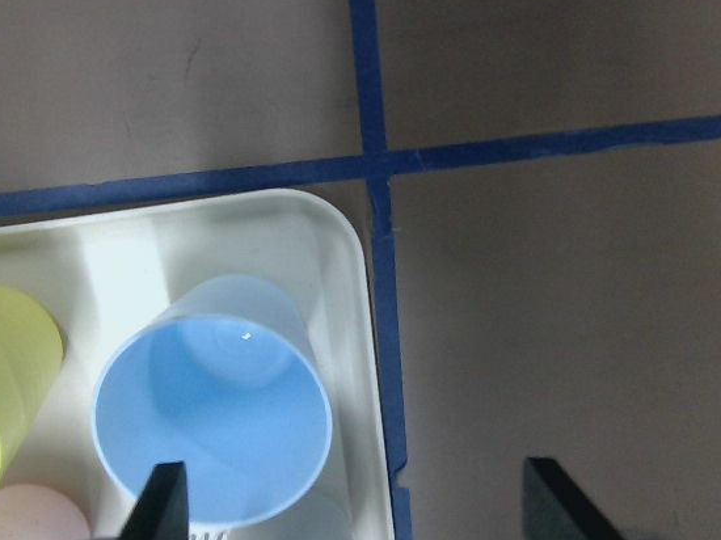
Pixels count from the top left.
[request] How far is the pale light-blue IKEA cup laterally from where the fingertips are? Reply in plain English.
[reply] Roughly 53 mm to the left for the pale light-blue IKEA cup.
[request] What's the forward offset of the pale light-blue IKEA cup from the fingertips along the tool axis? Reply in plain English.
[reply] 109 mm or so.
